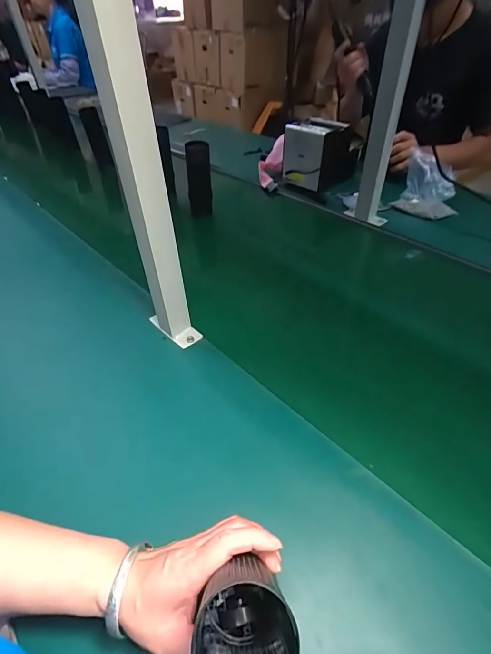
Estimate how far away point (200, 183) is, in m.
0.847
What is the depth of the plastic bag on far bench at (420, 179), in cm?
82.5
